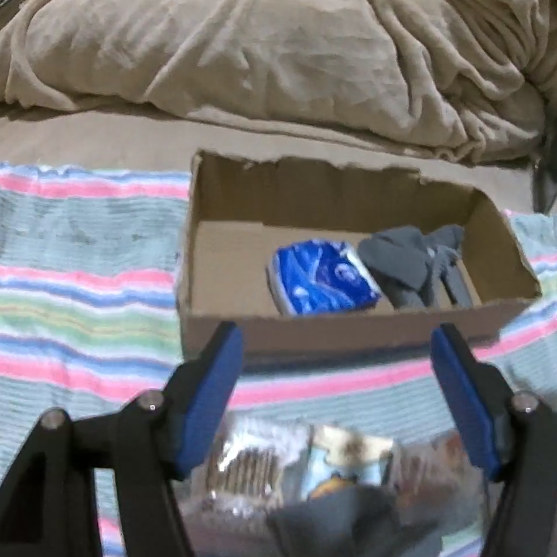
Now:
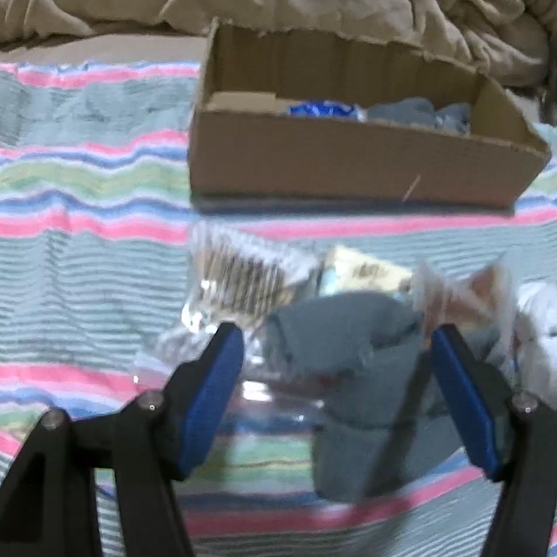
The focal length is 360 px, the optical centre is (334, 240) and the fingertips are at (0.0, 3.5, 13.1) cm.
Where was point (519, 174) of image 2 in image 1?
[506, 317]
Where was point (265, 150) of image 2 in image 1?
[255, 336]
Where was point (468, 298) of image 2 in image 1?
[442, 466]
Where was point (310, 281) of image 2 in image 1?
[300, 460]
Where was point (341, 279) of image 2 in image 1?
[328, 455]
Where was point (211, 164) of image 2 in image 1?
[202, 342]
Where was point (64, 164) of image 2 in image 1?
[54, 302]
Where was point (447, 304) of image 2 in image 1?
[421, 481]
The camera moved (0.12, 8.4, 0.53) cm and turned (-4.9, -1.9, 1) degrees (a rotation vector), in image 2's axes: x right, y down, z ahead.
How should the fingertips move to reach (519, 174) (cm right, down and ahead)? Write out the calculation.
Match in image 1: (506, 317)
Lens distortion: too large to triangulate
Estimated depth ≈ 24.3 cm
Right of the camera ≈ 14.1 cm
Down from the camera ≈ -5.0 cm
Offset = (right, down, depth) - fingertips = (14.1, -5.0, 24.3) - (0.0, 3.5, 13.1) = (14.1, -8.5, 11.2) cm
If I closed now, would that point be between the fingertips? no
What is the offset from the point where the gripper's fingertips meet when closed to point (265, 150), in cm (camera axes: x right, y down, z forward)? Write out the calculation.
Match in image 1: (255, 336)
Lens distortion: small
Without the rotation = (255, 336) rotated by (4.9, 1.9, -1) degrees = (270, 304)
Parallax in y = 304 - 150 = 154 px
Pixels from centre = 304 - 240 = 64 px
Depth = (focal length * move down - pixels from centre * move ahead) / parallax = (360 * 8.4 - 64 * 0.53) / 154 = (3024 - 33.92) / 154 = 2990.08 / 154 = 19.4 cm
Right of the camera ≈ -3.8 cm
Down from the camera ≈ -5.0 cm
Offset = (right, down, depth) - fingertips = (-3.8, -5.0, 19.4) - (0.0, 3.5, 13.1) = (-3.8, -8.5, 6.3) cm
If I closed now, would that point be between the fingertips? no
